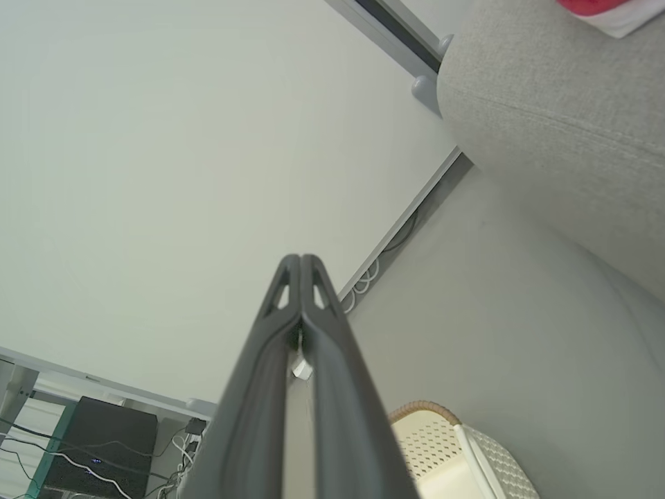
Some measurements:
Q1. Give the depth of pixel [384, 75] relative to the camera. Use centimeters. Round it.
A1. 62

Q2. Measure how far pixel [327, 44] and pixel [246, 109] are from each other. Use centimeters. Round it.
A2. 17

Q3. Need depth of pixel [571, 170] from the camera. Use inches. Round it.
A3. 9

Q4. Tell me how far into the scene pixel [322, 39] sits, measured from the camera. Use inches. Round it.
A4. 22

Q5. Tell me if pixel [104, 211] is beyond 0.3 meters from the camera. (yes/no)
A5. Yes

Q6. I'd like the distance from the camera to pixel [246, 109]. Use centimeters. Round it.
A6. 58

